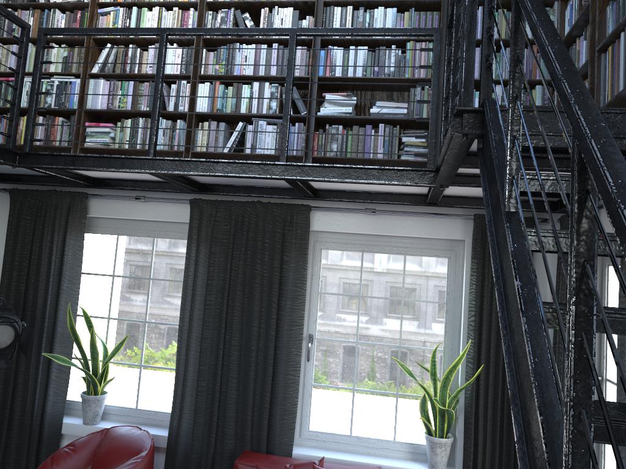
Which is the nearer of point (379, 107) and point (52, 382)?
point (379, 107)

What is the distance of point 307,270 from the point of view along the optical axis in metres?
3.98

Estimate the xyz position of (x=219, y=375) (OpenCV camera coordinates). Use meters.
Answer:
(-0.67, 1.17, 3.91)

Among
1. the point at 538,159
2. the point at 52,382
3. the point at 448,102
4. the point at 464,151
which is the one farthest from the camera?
the point at 52,382

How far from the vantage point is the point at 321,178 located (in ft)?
10.3

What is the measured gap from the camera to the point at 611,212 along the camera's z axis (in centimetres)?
65

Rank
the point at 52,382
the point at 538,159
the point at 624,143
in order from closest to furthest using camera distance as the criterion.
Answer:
the point at 624,143
the point at 538,159
the point at 52,382

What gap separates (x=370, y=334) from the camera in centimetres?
404

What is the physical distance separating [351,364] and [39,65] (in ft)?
9.78

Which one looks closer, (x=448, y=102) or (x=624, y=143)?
(x=624, y=143)

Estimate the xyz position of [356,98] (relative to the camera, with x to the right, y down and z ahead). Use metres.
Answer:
(0.33, -0.87, 4.10)

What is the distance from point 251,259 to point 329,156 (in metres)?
0.96

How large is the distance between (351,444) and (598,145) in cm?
370

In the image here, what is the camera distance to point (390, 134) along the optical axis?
3.76m

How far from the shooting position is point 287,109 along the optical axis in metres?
3.21

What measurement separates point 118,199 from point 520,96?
363 centimetres

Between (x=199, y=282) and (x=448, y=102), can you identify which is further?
(x=199, y=282)

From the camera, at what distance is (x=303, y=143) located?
386 centimetres

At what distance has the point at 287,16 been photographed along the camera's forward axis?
3998 millimetres

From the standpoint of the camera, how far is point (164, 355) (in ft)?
14.0

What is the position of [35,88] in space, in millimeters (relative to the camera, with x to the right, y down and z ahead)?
(-1789, -805, 3495)

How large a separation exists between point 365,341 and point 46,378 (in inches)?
96.4

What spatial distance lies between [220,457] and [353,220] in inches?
77.2
